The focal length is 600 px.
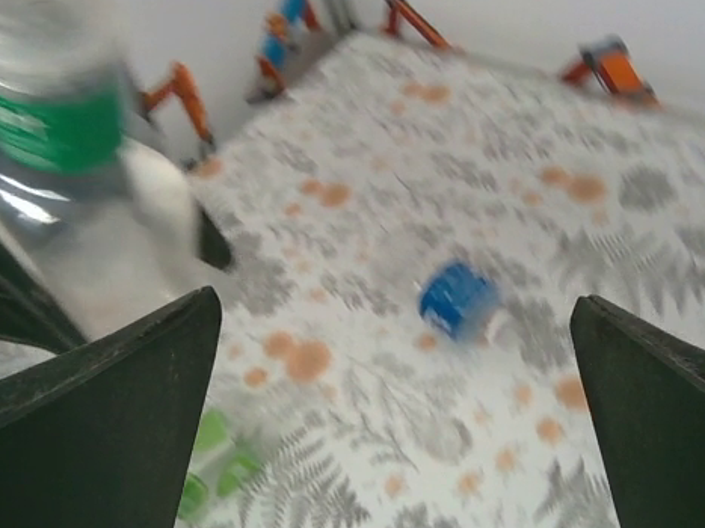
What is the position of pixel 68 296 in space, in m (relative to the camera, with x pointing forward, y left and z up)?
(0.219, 0.100, -0.011)

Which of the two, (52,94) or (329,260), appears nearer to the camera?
(52,94)

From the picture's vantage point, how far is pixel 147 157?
0.23 m

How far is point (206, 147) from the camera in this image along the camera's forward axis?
0.93 metres

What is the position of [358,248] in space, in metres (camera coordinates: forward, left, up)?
(0.667, -0.008, 0.018)

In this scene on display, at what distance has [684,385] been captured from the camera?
0.09 m

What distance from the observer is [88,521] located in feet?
0.31

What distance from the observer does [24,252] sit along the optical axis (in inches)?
8.47

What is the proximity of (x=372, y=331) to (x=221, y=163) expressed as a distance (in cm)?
38.2

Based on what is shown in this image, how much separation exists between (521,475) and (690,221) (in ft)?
0.97

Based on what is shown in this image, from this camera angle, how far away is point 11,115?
0.565 ft

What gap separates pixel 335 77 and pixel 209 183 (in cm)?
24.8

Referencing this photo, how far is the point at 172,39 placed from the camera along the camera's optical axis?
2.684ft

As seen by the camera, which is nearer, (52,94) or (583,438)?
(52,94)

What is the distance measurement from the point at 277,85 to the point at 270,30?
88 mm

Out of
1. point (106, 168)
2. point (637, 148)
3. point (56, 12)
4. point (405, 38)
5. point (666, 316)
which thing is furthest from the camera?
point (405, 38)

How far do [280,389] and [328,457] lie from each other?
9.0 centimetres

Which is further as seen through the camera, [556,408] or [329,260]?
[329,260]

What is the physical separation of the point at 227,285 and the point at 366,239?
0.557ft

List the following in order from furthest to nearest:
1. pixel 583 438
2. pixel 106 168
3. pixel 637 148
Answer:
pixel 637 148
pixel 583 438
pixel 106 168

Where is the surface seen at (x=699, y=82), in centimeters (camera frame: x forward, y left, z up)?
(60.8, -38.0, 19.9)

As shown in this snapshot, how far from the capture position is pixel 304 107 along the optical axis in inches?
33.85

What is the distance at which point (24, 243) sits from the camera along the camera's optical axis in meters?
0.21
